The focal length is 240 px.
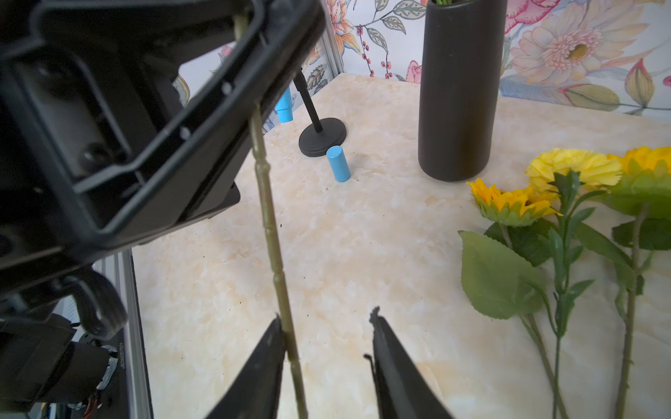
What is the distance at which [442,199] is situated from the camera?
34.0 cm

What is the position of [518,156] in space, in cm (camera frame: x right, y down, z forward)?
(28.0, -6.1, 34.3)

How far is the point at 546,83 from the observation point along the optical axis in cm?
39.1

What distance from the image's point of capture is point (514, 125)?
380 millimetres

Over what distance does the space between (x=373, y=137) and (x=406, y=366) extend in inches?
17.77

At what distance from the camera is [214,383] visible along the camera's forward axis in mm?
292

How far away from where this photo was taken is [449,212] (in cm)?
32.6

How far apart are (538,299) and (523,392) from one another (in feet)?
0.253

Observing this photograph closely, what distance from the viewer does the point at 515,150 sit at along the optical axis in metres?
0.350

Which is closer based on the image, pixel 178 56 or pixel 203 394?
pixel 178 56

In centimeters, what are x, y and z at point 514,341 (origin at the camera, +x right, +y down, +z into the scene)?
(17.9, 12.6, 22.4)

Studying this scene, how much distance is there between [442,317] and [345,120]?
1.403 ft

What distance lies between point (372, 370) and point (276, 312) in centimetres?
14.1

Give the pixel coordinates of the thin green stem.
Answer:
(268,224)

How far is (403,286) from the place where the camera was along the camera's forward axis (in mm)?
288

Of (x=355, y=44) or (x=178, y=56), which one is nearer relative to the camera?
(x=178, y=56)

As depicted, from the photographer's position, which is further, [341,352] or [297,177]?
[297,177]

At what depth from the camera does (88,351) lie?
1.078 ft
